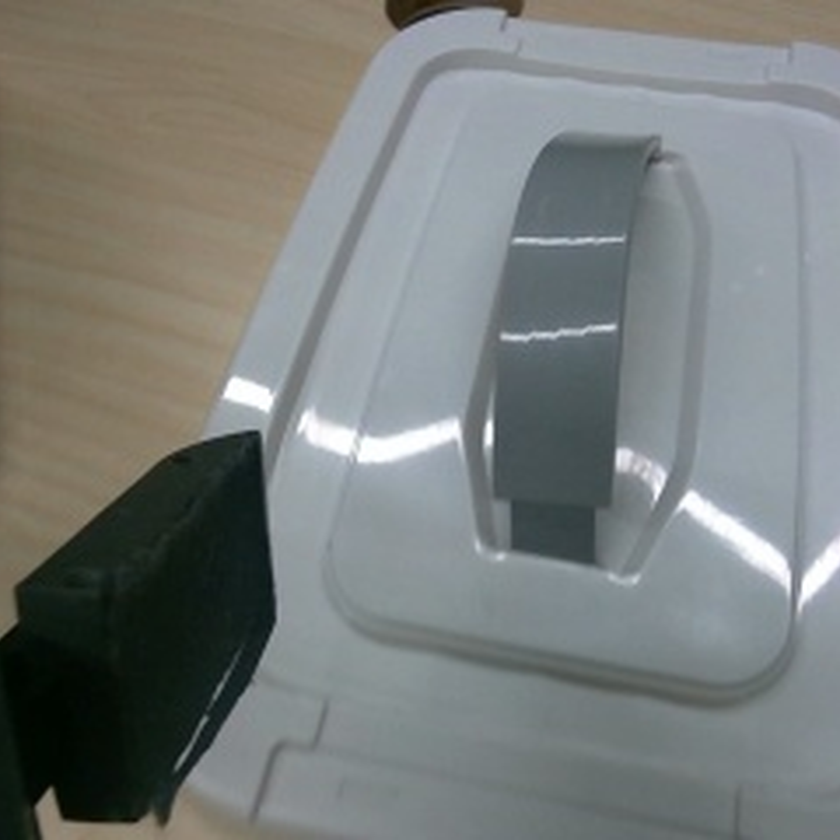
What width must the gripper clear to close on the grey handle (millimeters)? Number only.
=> 24
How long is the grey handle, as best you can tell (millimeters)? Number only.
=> 93
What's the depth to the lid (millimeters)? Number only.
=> 145
